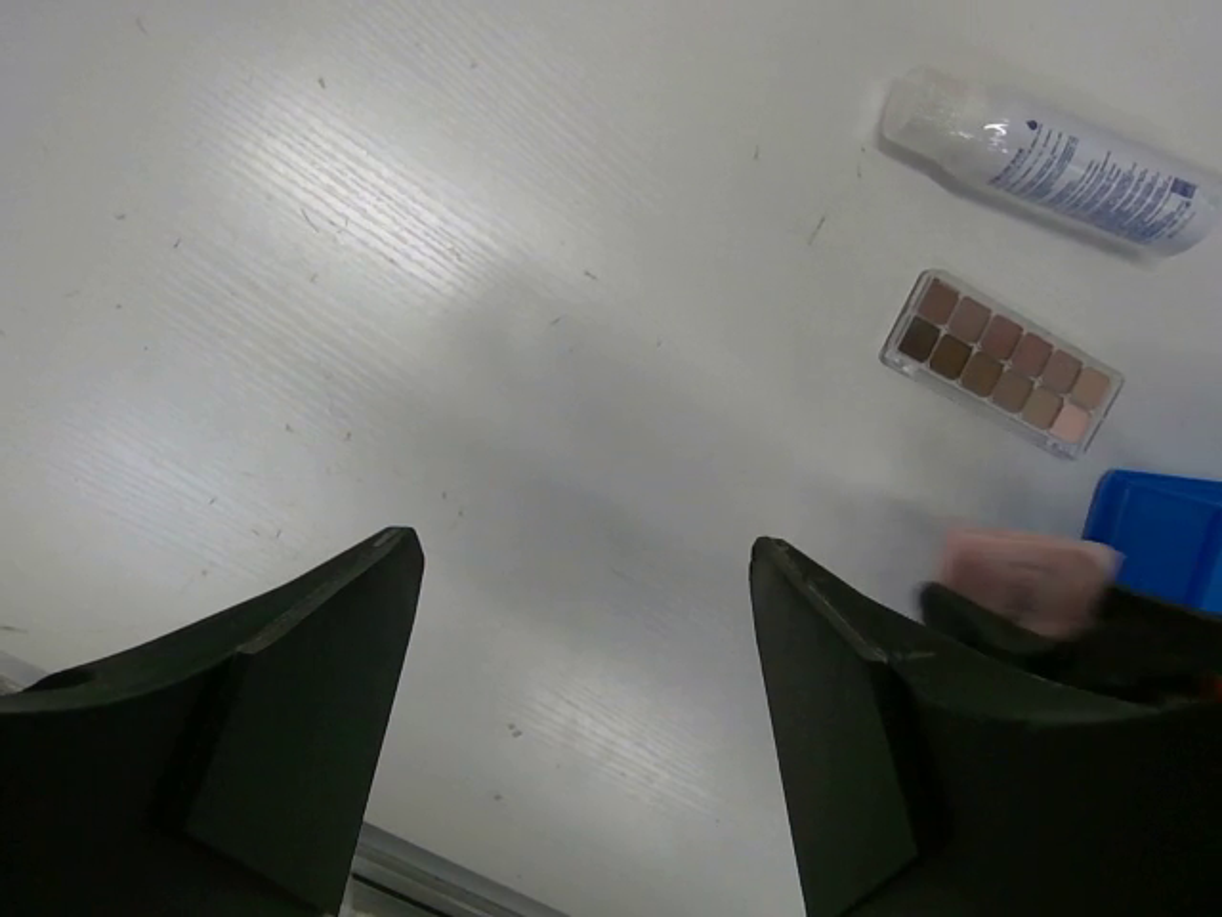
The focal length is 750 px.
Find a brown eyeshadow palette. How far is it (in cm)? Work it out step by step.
Pixel: (957, 342)
Edge pixels: (978, 410), (1027, 319)
Apparent span = sqrt((1027 - 978)**2 + (410 - 319)**2) = 103 px
Real span ~ 5.2 cm
Distance from the camera = focal length * real span / apparent span = 750 * 5.2 / 103 = 37.9 cm
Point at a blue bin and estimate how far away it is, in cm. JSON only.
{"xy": [1159, 520], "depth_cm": 38.3}
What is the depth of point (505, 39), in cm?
32.1
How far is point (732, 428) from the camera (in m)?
0.374
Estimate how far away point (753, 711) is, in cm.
41.0
